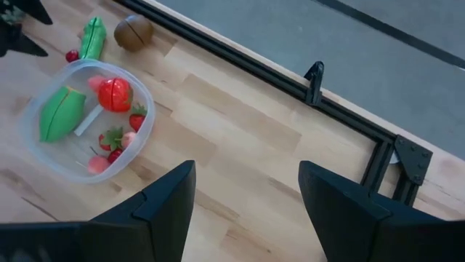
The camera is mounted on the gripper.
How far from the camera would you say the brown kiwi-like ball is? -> 38.5 cm
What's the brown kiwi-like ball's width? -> 6.7 cm
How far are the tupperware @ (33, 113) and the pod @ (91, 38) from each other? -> 15.2 cm
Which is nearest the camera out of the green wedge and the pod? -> The green wedge
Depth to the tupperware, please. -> 34.0 cm
